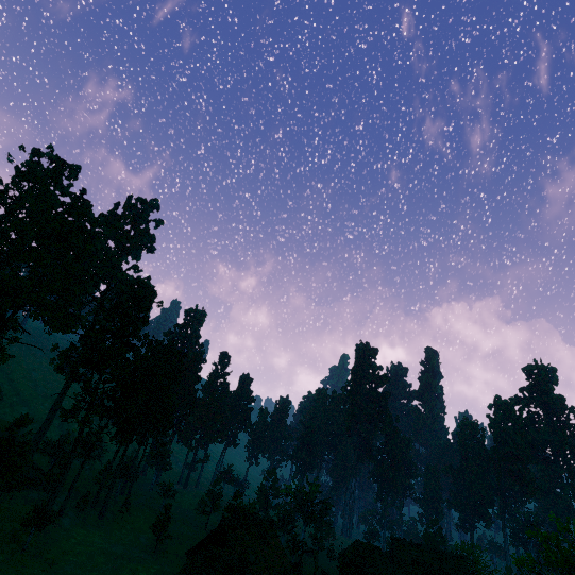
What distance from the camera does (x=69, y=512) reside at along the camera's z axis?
2039 inches

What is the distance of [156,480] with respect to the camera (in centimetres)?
7607

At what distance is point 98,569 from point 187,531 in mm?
25454

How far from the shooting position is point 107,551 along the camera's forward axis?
145ft

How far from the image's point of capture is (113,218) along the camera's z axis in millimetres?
75006

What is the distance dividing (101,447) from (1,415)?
22816 mm

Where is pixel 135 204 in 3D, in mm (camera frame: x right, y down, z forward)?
(-35770, -19746, 78755)

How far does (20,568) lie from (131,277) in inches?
2091

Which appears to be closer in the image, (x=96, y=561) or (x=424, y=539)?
(x=96, y=561)

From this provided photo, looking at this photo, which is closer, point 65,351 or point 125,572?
point 125,572

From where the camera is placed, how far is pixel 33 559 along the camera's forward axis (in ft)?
121

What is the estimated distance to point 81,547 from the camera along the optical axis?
1692 inches

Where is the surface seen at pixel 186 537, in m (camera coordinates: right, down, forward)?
(-17.39, 42.64, 58.24)

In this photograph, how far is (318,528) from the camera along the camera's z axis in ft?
231

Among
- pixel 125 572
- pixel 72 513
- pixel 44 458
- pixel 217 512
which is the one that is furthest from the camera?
pixel 217 512

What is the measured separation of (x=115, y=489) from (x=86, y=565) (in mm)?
33026

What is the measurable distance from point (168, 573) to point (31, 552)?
1588cm

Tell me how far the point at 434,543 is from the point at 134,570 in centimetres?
6376

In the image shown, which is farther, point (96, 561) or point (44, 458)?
point (44, 458)

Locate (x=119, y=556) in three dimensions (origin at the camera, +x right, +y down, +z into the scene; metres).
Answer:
(-21.57, 34.31, 43.30)

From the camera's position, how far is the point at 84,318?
6320 centimetres

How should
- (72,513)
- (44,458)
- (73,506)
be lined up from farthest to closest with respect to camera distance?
(44,458)
(73,506)
(72,513)

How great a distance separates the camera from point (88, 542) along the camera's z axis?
149 feet
